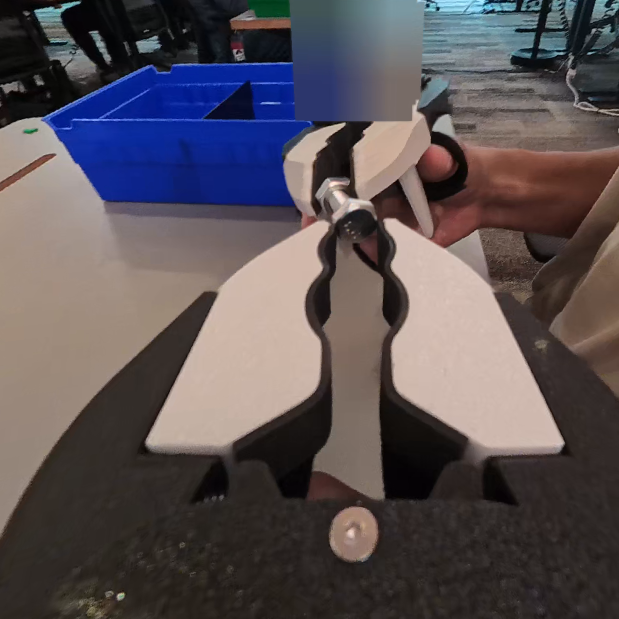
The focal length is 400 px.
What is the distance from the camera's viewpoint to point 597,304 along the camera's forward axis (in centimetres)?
24.4

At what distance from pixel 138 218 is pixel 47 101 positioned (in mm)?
3359

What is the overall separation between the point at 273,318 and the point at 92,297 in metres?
0.334

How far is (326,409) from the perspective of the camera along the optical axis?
0.260 ft

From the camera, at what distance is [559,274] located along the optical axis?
31.8cm

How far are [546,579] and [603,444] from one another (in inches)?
1.01

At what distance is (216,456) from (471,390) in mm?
43

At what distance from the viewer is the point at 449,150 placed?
181 millimetres

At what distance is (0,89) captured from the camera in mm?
2554

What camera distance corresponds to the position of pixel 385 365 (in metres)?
0.079

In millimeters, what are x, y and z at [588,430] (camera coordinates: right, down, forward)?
(46, 19, 63)

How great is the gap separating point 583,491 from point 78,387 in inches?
12.55

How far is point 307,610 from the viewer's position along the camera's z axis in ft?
0.159

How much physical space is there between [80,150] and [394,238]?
44.5 cm

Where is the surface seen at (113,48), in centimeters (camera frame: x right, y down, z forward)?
(-163.5, -224.2, 338.9)

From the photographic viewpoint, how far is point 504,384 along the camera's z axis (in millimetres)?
71

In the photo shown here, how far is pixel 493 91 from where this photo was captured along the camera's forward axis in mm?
2608

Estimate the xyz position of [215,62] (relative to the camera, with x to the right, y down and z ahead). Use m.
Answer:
(-0.477, -1.311, 2.033)
